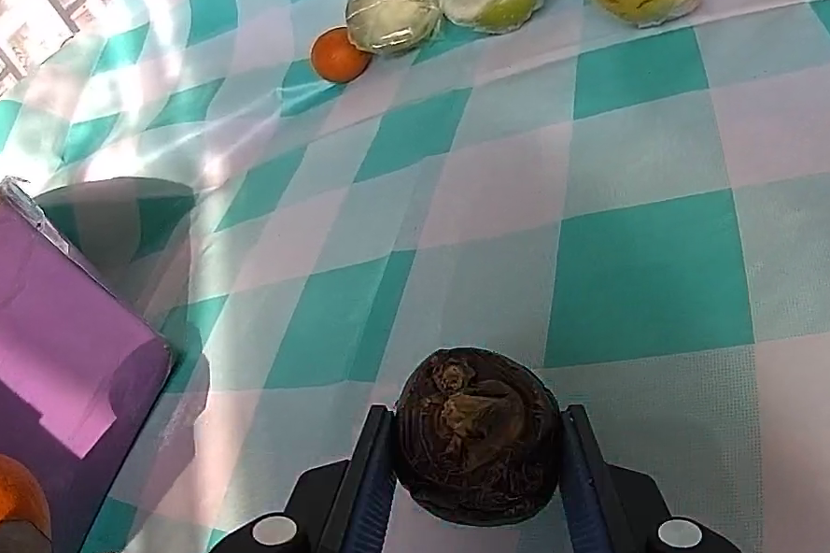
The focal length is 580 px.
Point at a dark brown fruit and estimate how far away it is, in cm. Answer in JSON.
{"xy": [479, 448], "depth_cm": 10.7}
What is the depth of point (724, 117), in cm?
18.3
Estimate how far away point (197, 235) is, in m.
0.337
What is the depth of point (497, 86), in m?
0.269
